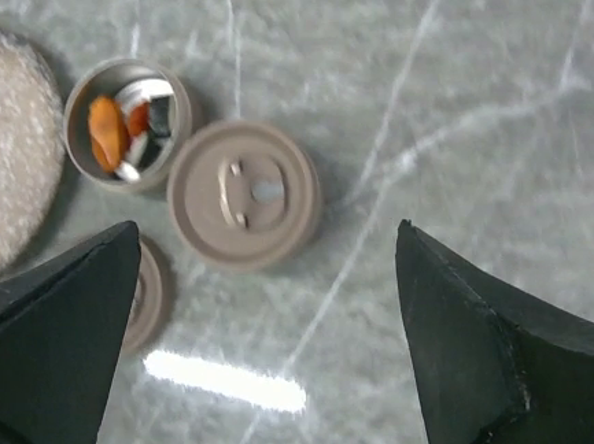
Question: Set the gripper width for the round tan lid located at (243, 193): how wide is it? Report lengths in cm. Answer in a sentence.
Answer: The span of the round tan lid located at (243, 193) from edge to edge is 11.8 centimetres.

